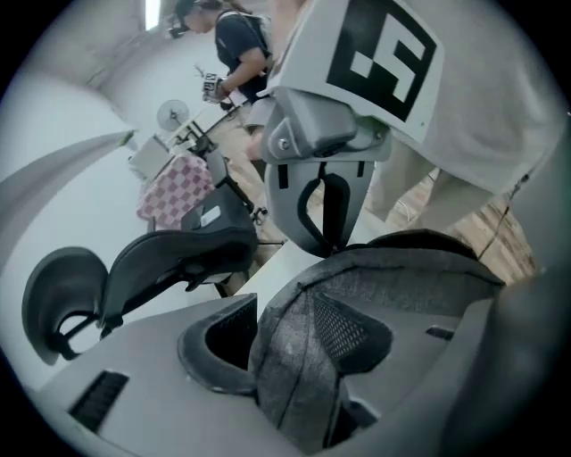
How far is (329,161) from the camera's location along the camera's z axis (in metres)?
0.099

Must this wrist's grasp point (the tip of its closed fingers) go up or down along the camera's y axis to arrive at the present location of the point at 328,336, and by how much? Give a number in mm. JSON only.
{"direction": "down", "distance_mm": 19}

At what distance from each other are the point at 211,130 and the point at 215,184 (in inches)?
145.05

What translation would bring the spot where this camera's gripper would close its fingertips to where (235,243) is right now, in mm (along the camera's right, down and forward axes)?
(-216, 9, 421)

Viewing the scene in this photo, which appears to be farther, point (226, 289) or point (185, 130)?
point (185, 130)

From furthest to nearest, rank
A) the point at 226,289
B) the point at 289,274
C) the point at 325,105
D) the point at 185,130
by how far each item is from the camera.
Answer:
the point at 185,130, the point at 226,289, the point at 289,274, the point at 325,105

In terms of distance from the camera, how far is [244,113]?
8.255ft

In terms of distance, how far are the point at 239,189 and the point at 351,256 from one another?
2.172 feet

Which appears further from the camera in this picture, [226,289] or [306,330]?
[226,289]

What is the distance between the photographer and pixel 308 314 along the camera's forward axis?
9.9cm

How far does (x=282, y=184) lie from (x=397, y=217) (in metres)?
1.126

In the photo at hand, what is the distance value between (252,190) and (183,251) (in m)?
1.239

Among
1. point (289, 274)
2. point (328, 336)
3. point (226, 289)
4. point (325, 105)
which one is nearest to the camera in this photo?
point (325, 105)

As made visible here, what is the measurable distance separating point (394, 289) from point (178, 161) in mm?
1297

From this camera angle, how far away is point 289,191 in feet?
0.339

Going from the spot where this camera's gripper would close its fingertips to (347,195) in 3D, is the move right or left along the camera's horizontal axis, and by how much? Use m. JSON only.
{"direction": "right", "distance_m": 0.048}

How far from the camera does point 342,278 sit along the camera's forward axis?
0.341 feet

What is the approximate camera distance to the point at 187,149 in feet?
3.732

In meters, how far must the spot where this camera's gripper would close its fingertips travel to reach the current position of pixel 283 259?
0.080

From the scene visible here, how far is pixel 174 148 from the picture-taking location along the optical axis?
3.189ft

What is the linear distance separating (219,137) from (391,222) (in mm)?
3305

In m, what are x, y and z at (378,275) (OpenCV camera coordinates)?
(0.077, 0.040, 0.097)

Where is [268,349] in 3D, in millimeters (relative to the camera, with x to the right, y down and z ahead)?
(-15, 106, 93)

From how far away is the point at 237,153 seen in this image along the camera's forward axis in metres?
1.807

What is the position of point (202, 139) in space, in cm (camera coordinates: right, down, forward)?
(-119.0, -124.6, 151.6)

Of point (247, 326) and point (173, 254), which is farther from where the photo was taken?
point (173, 254)

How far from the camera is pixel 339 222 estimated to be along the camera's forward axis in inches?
5.07
